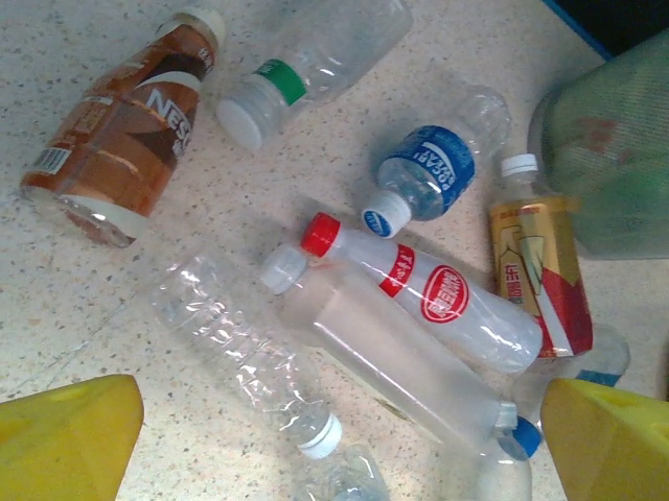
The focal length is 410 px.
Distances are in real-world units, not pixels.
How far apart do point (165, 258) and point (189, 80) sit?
10.9cm

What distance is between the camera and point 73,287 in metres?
0.23

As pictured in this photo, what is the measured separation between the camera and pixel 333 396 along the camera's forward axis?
0.30m

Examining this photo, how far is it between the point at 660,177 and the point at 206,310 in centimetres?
37.8

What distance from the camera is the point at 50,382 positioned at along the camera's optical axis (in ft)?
0.73

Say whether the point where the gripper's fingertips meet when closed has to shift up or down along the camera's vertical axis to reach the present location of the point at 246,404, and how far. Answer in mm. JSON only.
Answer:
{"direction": "down", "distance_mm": 69}

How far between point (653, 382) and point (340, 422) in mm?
468

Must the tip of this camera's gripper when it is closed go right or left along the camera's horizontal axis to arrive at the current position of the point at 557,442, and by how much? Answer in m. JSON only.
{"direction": "right", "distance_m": 0.047}

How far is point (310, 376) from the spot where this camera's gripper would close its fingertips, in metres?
0.20

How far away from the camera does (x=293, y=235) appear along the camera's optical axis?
300mm

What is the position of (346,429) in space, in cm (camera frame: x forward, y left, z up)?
(30.3, -0.9, -13.4)

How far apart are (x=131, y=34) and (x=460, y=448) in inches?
14.16

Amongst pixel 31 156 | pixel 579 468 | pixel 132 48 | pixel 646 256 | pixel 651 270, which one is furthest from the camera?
pixel 651 270

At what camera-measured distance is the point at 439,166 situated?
292 mm

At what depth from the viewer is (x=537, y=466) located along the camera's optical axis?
0.39m

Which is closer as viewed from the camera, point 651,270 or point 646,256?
point 646,256

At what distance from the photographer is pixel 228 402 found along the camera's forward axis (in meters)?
0.27

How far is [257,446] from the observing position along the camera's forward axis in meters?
0.27

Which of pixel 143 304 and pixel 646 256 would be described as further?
pixel 646 256

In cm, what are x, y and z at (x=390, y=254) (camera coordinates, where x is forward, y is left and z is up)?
(28.9, -4.0, -0.3)

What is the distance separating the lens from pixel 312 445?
259mm

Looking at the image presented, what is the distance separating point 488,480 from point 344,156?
27.4 centimetres

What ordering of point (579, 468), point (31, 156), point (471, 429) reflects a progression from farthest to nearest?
1. point (471, 429)
2. point (31, 156)
3. point (579, 468)

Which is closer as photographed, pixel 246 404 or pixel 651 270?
pixel 246 404

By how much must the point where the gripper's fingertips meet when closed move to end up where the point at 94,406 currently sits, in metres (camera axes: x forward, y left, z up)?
(-0.016, 0.047, 0.004)

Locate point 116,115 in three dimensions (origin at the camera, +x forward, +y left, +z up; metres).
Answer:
(0.199, 0.108, 0.067)

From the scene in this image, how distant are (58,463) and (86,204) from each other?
146mm
